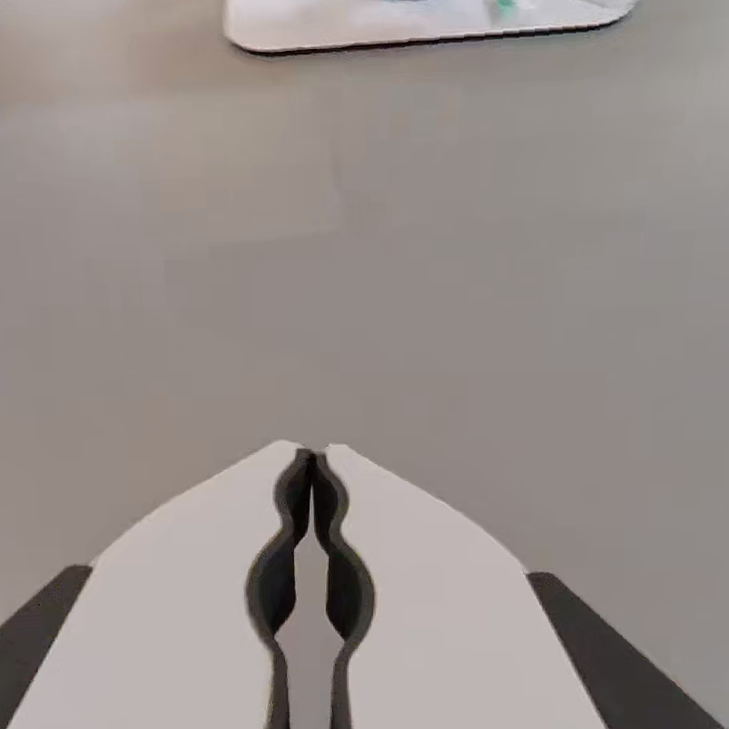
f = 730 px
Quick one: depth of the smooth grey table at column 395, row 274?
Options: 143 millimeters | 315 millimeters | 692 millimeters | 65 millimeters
315 millimeters
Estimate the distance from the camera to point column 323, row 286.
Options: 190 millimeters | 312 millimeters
312 millimeters
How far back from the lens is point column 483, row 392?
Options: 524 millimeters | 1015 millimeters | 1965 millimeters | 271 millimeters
271 millimeters
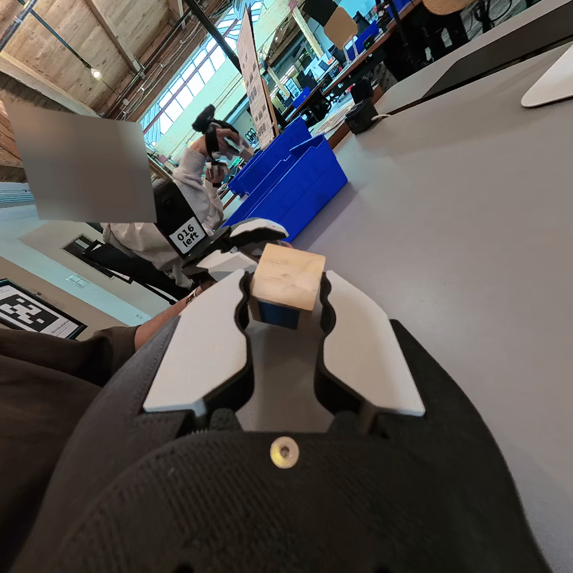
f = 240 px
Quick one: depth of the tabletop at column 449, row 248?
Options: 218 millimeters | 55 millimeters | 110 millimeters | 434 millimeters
218 millimeters
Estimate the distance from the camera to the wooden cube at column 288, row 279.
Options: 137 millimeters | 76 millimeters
137 millimeters
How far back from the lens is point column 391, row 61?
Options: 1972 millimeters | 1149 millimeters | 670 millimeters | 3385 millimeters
1972 millimeters
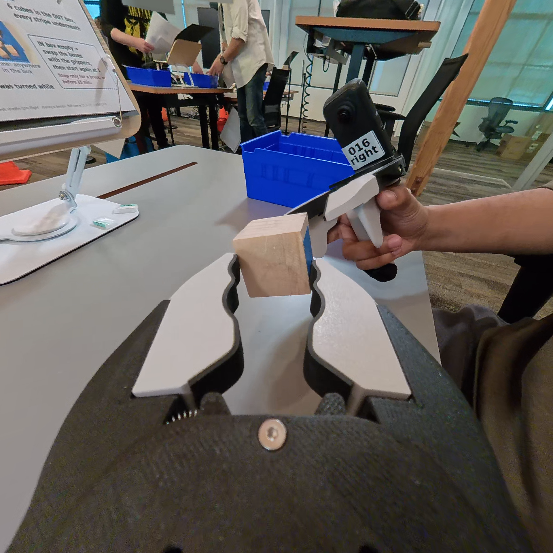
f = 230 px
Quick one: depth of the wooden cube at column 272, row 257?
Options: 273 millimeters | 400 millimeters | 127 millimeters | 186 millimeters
127 millimeters
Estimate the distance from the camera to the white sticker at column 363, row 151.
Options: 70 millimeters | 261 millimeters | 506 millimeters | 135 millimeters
261 millimeters
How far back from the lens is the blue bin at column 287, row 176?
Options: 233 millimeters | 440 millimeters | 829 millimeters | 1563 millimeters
440 millimeters
